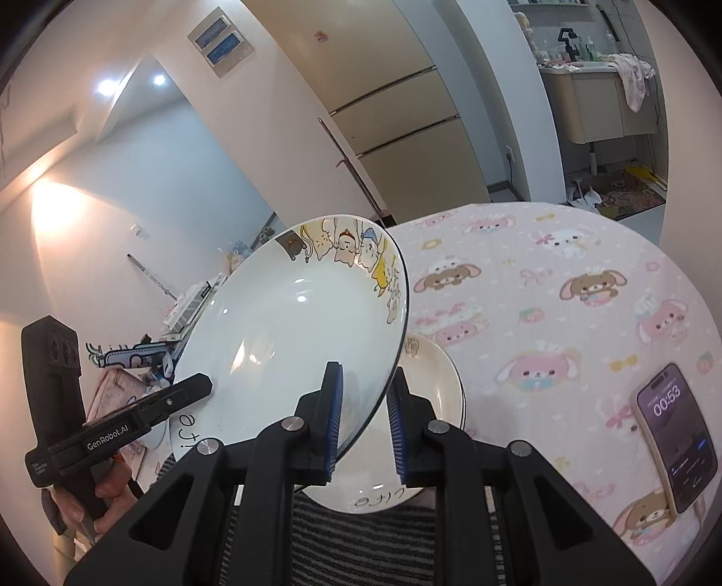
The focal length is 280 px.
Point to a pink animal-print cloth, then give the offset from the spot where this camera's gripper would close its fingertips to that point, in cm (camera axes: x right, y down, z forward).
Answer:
(564, 316), offset (22.4, -2.0, 11.4)

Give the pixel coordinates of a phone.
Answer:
(677,433)

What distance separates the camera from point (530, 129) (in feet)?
3.11

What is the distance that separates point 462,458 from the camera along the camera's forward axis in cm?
6.2

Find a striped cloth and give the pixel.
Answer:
(361, 541)

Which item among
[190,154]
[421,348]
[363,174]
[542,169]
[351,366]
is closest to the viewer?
[351,366]

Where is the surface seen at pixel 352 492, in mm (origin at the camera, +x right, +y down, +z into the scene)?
(-6, 182, 217)

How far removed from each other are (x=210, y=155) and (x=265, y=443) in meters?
3.88

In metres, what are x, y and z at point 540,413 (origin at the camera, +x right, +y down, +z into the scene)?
(0.166, 0.103, 0.199)

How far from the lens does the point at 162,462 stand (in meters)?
0.40

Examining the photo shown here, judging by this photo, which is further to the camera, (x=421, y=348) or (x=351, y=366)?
(x=421, y=348)

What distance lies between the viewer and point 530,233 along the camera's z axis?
1.130 ft

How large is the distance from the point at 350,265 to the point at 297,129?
5.745ft

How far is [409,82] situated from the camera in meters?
0.87

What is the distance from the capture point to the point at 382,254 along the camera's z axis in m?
0.15

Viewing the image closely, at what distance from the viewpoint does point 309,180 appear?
5.813 ft

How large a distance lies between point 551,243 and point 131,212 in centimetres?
301.5

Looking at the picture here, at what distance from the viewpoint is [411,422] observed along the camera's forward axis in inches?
3.17

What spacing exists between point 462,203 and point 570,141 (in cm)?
77.0

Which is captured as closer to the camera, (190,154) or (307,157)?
(307,157)
